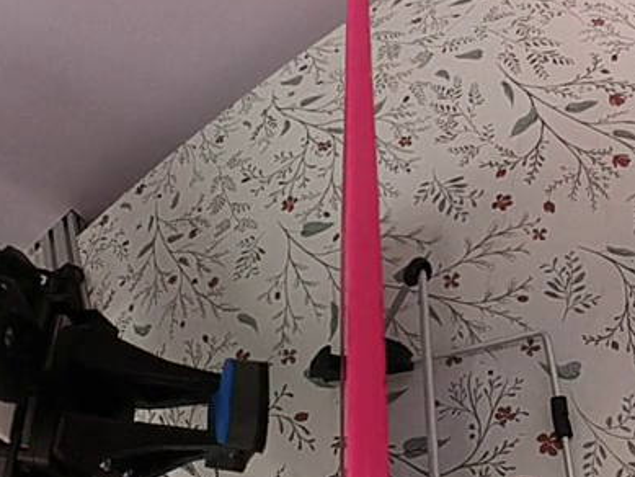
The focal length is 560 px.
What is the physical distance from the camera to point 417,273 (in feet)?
1.386

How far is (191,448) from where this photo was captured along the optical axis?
222mm

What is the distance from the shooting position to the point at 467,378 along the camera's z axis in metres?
0.356

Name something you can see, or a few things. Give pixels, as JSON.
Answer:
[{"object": "little wire stand", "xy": [490, 438]}]

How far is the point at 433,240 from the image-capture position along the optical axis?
435 mm

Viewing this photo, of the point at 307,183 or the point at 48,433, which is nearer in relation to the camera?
the point at 48,433

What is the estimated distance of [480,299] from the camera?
0.386 meters

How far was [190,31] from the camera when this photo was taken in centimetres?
69.2

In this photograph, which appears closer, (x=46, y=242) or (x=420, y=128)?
(x=420, y=128)

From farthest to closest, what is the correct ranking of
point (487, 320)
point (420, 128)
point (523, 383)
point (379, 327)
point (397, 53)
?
point (397, 53)
point (420, 128)
point (487, 320)
point (523, 383)
point (379, 327)

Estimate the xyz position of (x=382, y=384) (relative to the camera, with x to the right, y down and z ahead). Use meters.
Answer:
(0.010, 0.023, 0.085)

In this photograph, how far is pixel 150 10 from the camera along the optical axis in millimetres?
652

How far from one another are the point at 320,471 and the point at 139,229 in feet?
1.265

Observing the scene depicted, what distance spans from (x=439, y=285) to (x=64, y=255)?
0.512 meters

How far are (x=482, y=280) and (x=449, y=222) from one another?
6.4 cm

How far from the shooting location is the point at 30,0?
1.891 feet

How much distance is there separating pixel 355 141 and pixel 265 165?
0.484 meters

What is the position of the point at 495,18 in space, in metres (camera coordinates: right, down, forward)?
(0.197, -0.251, 0.575)
